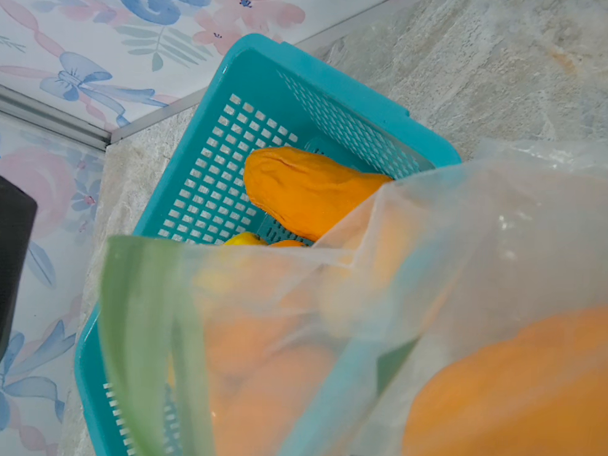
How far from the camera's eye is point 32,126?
28.90 inches

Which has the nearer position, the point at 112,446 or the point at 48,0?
the point at 112,446

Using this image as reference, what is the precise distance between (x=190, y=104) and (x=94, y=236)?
10.25 inches

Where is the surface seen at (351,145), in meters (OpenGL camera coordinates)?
(0.043, 0.068, -0.365)

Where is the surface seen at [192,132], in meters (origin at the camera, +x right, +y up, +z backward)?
(-0.098, 0.080, -0.392)

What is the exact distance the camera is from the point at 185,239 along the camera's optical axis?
43.0 centimetres

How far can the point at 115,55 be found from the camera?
0.582 metres

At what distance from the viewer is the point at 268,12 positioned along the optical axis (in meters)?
0.475

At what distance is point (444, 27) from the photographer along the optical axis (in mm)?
367

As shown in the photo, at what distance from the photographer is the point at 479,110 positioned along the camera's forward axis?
32.8 centimetres

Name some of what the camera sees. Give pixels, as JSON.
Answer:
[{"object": "orange mango", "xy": [544, 423]}]

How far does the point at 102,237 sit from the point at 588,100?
0.665 meters

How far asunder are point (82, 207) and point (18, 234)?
0.691 meters

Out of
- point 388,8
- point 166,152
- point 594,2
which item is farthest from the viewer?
point 166,152

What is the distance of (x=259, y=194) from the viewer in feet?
1.245

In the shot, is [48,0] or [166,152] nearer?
[48,0]

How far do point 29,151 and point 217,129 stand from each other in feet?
1.616

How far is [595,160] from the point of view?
10.23 inches
